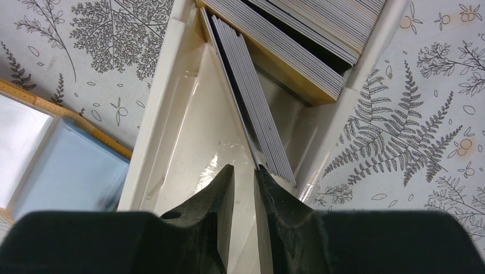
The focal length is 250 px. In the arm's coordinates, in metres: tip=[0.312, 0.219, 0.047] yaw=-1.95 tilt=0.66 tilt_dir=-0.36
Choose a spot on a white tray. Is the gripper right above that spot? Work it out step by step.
White tray: at (189, 141)
Going straight down, the gripper lands at: (244, 150)
Error right in the picture ≈ -0.042 m
Error up in the picture ≈ 0.009 m
Picture right, in the arm's axes = (cos(yaw), sin(yaw)) = (cos(-1.95), sin(-1.95)) = (-0.370, -0.929)
Picture up, in the arm's axes = (-sin(yaw), cos(yaw)) = (0.929, -0.370)
Move = error right × picture right + error up × picture up = -0.042 × (-0.370, -0.929) + 0.009 × (0.929, -0.370) = (0.024, 0.036) m
Target = tip + move = (0.312, 0.219) + (0.024, 0.036) = (0.336, 0.255) m
Length of the move = √(0.024² + 0.036²) = 0.043 m
Lined up (within 0.02 m)? 0.043 ≥ 0.02, so no
